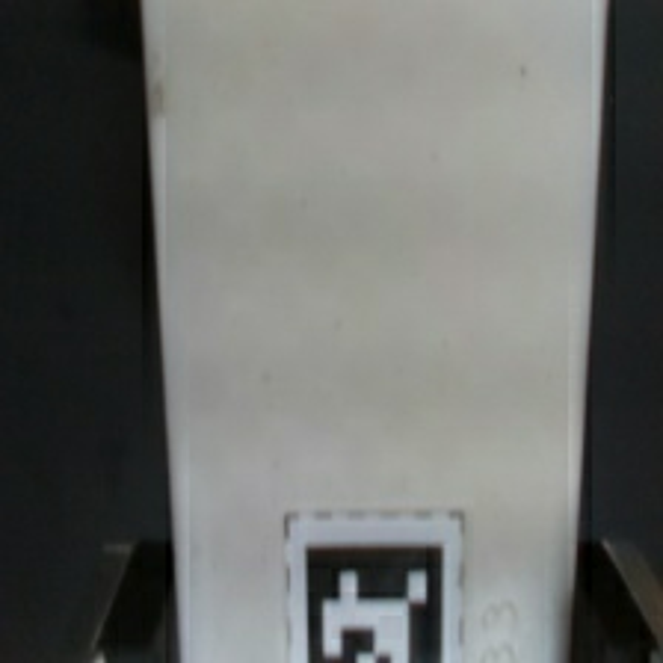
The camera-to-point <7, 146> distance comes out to twenty centimetres.
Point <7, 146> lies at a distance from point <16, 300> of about four centimetres.
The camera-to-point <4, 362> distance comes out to twenty-one centimetres.
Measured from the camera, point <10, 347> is twenty-one centimetres away.
